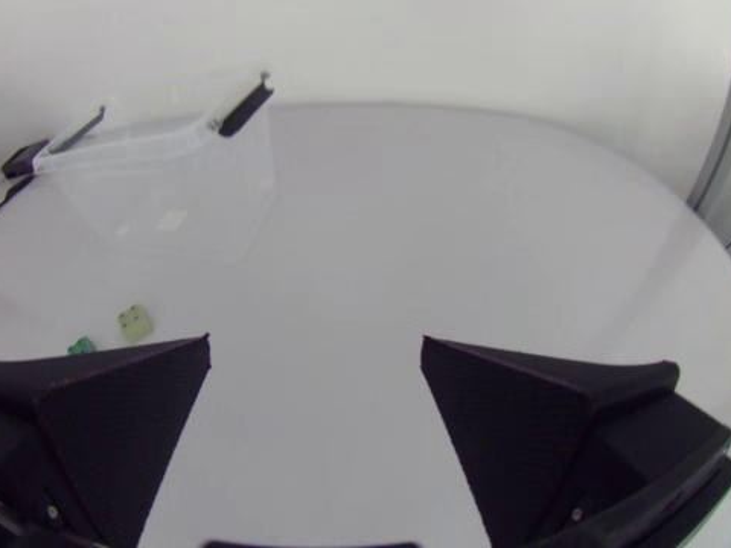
the surface at [252, 343] to the surface at [175, 265] dist (metres) ... 0.156
the surface at [180, 404] to the surface at [399, 334] dist (metres) ... 0.247
the surface at [206, 47] to the surface at [154, 376] dist (metres) ... 0.726
the surface at [399, 334] z distance from camera (metres) ... 0.309
